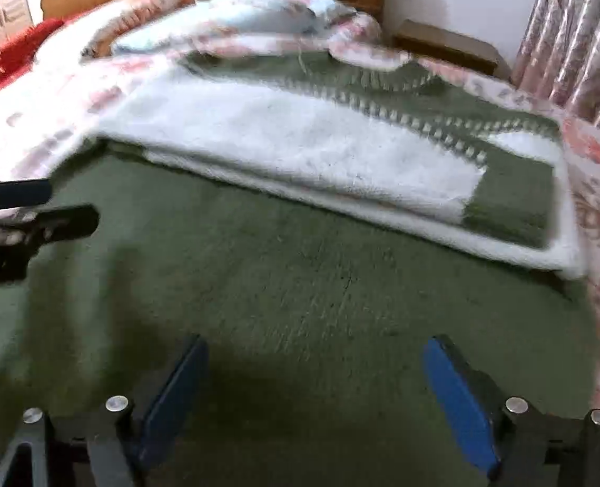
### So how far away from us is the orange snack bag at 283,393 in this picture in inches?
No orange snack bag in this image.

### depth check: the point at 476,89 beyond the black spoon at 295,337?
Not in frame.

